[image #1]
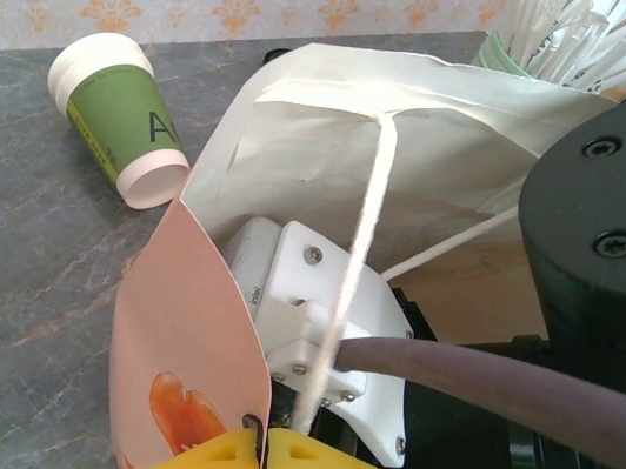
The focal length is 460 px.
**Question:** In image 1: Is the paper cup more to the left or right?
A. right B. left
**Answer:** B.

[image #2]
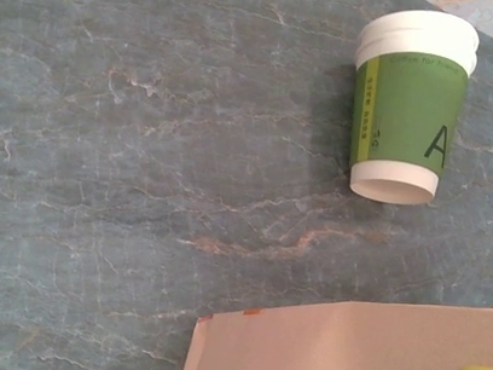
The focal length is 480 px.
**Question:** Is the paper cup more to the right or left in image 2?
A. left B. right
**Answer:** B.

